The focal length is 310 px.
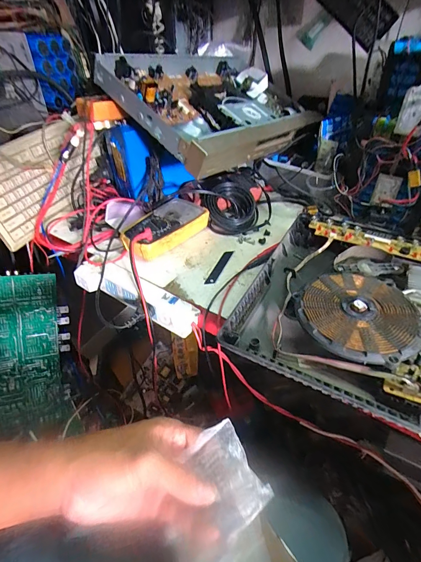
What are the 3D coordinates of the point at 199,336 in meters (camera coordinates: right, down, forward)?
(-0.017, 0.086, 0.475)

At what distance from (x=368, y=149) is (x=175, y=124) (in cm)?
33.8

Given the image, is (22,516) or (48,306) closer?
(22,516)

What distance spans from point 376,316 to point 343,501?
0.455 m

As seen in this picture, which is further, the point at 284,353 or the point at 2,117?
the point at 2,117

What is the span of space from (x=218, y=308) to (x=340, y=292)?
0.167 meters

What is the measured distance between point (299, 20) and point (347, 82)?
0.170 metres

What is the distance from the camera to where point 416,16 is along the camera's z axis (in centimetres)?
57.6

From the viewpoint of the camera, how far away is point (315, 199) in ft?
2.096

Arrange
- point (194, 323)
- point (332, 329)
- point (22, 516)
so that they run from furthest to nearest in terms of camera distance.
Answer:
point (194, 323) → point (332, 329) → point (22, 516)

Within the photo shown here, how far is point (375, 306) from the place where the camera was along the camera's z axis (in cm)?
37.3

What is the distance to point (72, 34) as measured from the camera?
33.58 inches

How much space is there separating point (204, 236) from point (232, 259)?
0.087m

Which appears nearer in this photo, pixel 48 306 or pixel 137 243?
pixel 137 243

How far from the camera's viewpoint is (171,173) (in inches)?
25.03

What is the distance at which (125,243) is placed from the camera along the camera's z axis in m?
0.529

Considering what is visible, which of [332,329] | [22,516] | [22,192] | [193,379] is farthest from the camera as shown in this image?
[193,379]

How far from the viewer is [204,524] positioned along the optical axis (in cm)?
26.2

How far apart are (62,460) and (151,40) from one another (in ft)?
2.566

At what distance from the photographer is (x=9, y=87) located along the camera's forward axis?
0.752m

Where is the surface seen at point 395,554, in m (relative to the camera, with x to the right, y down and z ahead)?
(0.332, 0.491, 0.553)

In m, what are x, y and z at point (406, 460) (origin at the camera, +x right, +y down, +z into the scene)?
(0.315, 0.288, 0.494)

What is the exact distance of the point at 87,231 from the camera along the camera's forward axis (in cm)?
57.6
